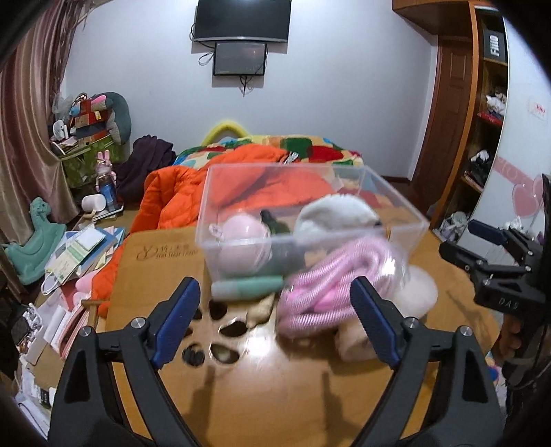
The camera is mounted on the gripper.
(1) What distance separates the wooden table at (275, 395) from the camera?
Solution: Roughly 13.1 centimeters
(2) What distance separates the mint green tube at (248, 287) from the camera?
Solution: Roughly 19.9 centimeters
(3) What distance separates the orange jacket at (175, 197) from the camera?
Solution: Roughly 38.4 centimeters
(4) What distance separates the dark green bottle at (275, 223) from the camera?
Solution: Roughly 24.1 centimeters
(5) What distance separates the white pouch at (337, 213) from the camera?
Solution: Roughly 23.9 centimeters
